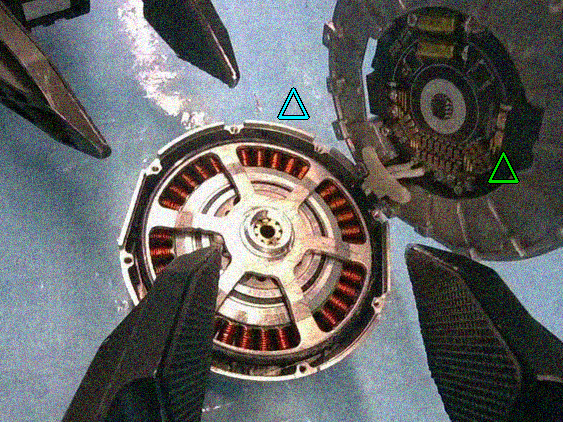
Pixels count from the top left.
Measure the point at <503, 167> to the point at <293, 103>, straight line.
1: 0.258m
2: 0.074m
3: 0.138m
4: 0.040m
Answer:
3
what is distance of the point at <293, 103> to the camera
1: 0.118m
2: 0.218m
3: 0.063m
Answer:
2
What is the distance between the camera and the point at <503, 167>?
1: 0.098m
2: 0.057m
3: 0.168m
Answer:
1
